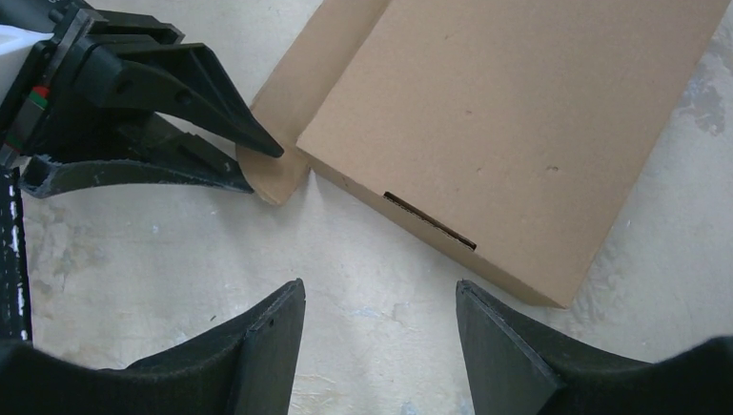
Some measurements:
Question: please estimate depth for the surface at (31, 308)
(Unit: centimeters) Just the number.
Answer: 30.4

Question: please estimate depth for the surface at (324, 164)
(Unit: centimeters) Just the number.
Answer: 24.6

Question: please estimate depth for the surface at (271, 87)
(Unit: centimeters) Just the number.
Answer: 29.0

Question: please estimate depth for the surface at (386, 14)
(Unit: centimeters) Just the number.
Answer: 25.4

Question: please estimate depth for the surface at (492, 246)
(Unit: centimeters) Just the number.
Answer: 22.8

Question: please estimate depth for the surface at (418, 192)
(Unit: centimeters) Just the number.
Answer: 23.5

